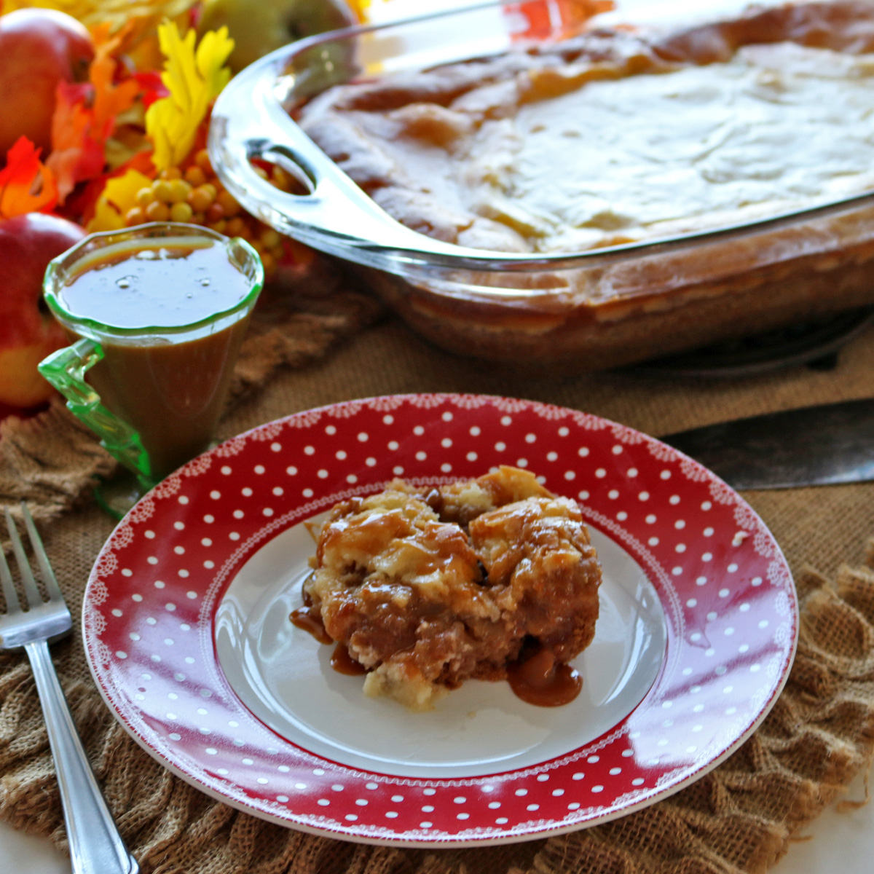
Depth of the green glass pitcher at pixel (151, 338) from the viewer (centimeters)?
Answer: About 46.8 cm.
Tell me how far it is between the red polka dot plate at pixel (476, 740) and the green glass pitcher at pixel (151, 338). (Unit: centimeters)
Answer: My estimate is 17.1 cm.
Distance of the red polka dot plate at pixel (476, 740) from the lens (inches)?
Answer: 15.9 in or so.
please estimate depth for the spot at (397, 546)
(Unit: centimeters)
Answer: I'd estimate 41.6 cm.
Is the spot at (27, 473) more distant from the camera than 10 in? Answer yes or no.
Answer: yes
